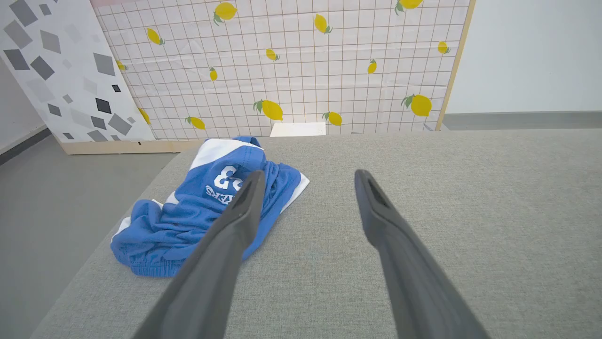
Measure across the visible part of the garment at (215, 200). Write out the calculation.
Actual span ~ 17.1 cm
Edges: (156, 276), (259, 145)
Span in the image = sqrt((259 - 156)**2 + (276 - 145)**2) = 167 px
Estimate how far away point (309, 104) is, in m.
0.906
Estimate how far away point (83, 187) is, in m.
0.964
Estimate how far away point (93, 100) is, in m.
0.947
